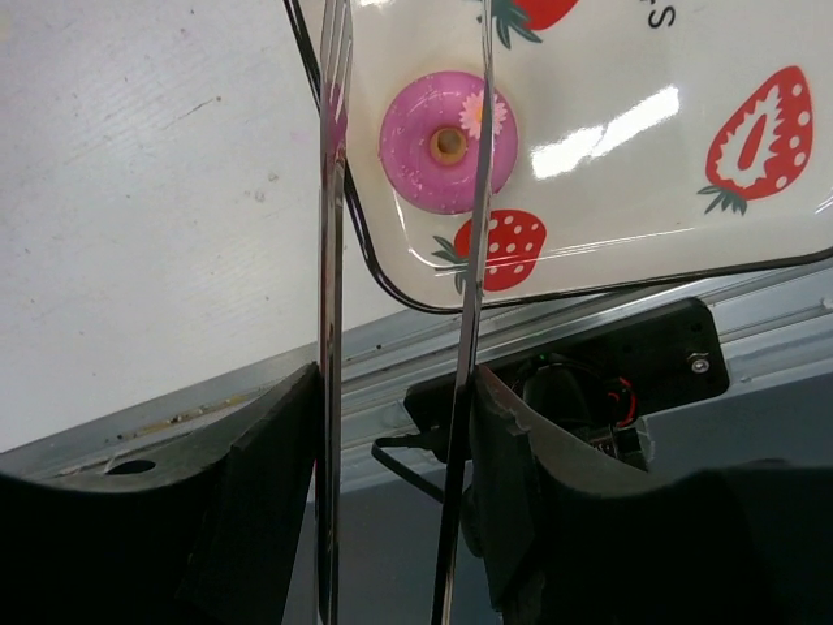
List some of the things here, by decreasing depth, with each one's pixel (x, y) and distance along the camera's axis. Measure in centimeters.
- white strawberry tray: [659, 139], 25.1 cm
- pink donut: [432, 181], 24.7 cm

